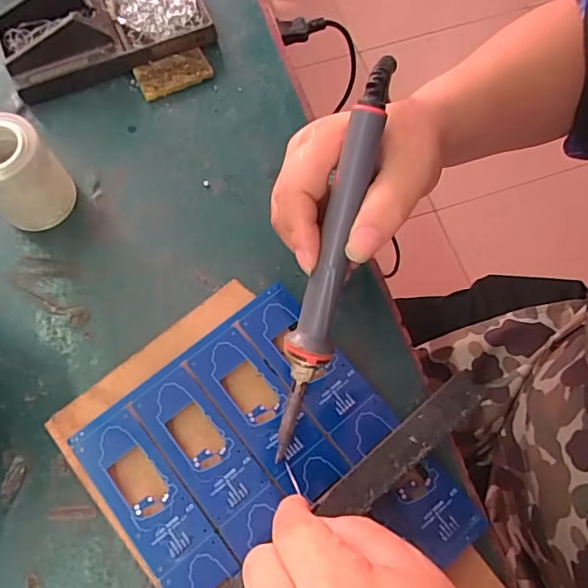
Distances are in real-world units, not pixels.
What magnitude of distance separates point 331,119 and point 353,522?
208mm

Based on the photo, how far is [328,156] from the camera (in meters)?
0.274

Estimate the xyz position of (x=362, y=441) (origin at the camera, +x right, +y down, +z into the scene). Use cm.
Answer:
(4.1, 8.9, 32.0)

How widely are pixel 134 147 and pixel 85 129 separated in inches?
1.68

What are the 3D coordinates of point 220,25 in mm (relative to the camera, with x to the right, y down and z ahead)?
(-60, -221, 437)

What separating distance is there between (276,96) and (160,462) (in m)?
0.281

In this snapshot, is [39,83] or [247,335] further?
[39,83]

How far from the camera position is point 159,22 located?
427 millimetres

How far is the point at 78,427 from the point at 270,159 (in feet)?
0.745

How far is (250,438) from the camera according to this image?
320mm

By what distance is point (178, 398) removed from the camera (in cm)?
32.7

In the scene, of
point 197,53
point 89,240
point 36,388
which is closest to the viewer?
point 36,388

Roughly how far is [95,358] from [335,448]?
164mm

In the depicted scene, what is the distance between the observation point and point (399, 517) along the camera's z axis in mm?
306

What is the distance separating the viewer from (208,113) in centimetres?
41.3

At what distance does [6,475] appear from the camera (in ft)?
1.053

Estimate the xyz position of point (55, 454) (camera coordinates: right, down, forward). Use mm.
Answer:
(-145, 98, 323)

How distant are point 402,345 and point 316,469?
0.324 feet

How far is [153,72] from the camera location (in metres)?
0.417

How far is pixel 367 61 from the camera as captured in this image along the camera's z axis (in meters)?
1.322

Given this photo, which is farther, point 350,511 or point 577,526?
point 577,526

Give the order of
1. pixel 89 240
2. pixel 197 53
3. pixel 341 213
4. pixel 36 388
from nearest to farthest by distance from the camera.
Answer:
pixel 341 213
pixel 36 388
pixel 89 240
pixel 197 53

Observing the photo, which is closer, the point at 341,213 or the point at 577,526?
the point at 341,213
